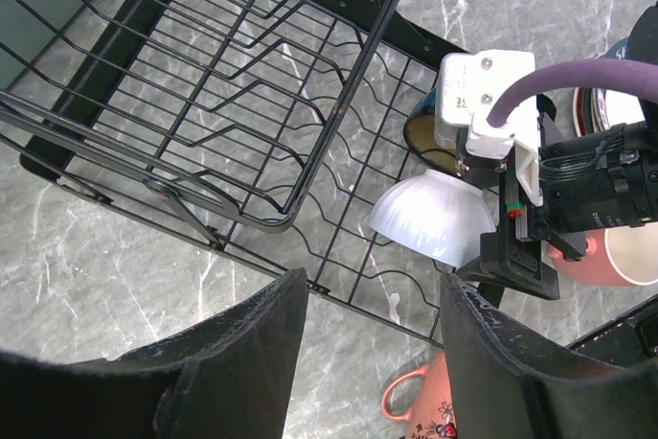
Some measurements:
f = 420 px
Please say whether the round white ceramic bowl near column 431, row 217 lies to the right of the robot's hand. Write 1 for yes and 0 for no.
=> 1
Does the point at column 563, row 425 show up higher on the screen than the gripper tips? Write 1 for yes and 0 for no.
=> 0
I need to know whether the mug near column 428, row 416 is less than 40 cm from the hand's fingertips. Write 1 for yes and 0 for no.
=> 1
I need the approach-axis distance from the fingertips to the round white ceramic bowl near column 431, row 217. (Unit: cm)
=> Approx. 13.4 cm
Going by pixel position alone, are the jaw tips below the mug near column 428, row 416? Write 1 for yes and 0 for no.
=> 0
